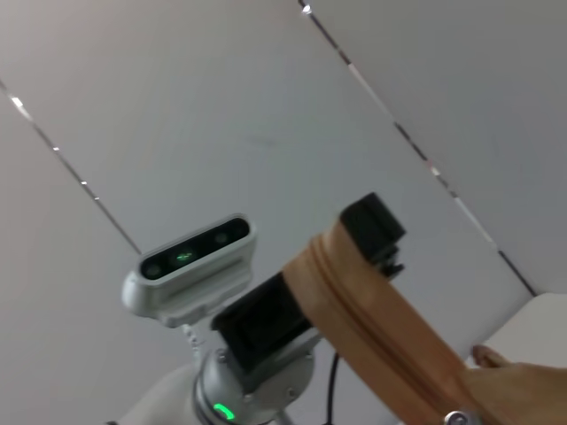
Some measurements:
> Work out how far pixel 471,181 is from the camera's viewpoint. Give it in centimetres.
74cm.
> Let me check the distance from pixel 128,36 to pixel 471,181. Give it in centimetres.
51cm.
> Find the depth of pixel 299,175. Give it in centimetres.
76cm.
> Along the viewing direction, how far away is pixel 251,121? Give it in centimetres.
76cm.
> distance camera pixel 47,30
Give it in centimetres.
72cm.
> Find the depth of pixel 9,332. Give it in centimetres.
70cm.
